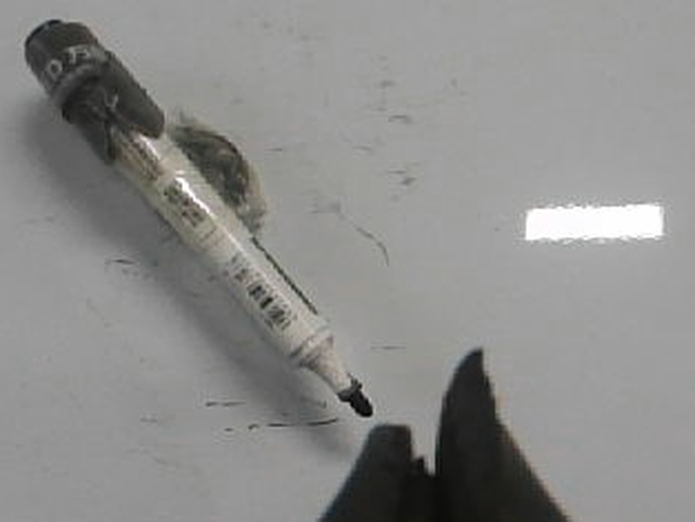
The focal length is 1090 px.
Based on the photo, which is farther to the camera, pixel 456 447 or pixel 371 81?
pixel 371 81

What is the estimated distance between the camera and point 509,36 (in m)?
0.319

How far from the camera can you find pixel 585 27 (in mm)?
317

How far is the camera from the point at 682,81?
31.4 cm

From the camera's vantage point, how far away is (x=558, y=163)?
0.315 metres

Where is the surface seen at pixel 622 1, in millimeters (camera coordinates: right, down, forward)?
(81, -77, 316)

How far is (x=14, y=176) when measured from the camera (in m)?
0.330

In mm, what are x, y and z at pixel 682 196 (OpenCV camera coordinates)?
(98, -19, 311)

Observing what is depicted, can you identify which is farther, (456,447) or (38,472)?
(38,472)

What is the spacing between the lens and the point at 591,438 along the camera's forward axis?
30.9cm

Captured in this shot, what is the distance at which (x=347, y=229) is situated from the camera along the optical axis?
31.9cm

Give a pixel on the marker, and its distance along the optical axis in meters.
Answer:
(194, 221), 0.300 meters

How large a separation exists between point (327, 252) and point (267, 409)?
4.9 cm

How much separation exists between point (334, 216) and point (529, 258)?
2.30 inches

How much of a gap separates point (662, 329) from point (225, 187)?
0.433ft

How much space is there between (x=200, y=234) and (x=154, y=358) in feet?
0.149

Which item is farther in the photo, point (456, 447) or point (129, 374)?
point (129, 374)

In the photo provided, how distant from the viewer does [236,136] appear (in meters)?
0.324
